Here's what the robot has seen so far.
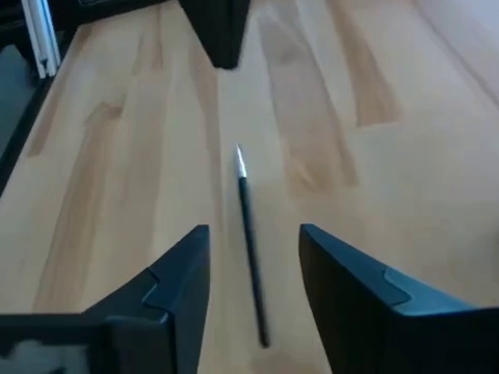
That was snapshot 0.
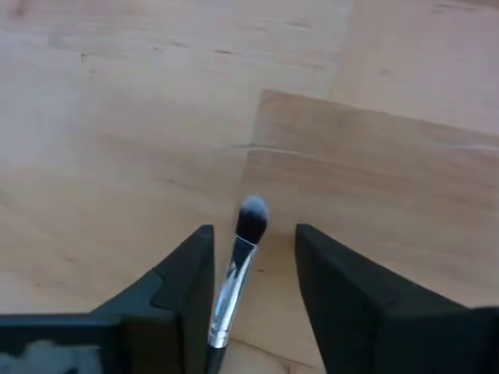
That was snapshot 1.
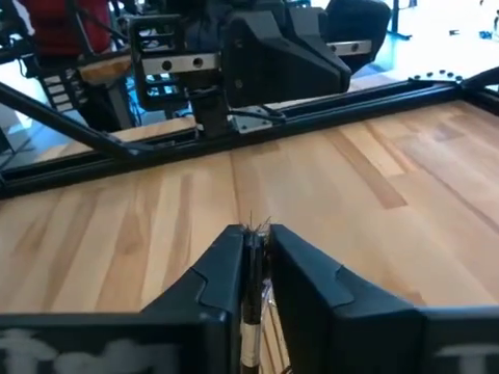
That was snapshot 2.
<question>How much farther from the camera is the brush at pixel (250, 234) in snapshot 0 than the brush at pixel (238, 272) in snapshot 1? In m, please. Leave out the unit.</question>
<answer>0.09</answer>
